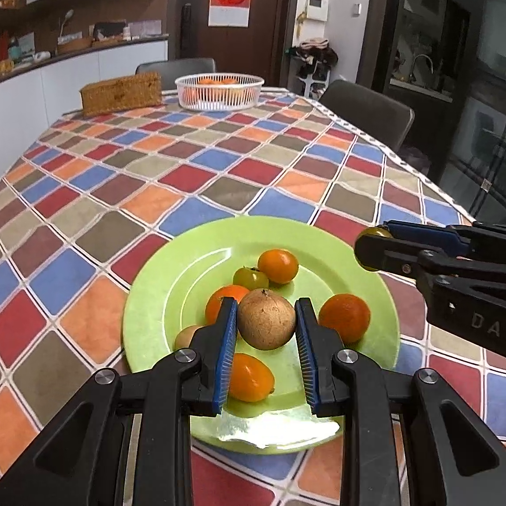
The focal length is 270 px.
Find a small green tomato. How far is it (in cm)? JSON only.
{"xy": [251, 278], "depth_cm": 21.1}
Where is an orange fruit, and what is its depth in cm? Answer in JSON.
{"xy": [251, 377], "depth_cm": 14.9}
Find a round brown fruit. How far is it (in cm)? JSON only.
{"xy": [266, 319], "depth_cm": 10.6}
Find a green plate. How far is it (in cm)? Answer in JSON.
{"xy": [190, 271], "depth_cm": 23.2}
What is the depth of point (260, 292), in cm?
11.9
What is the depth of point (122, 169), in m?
0.390
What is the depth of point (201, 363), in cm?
8.1
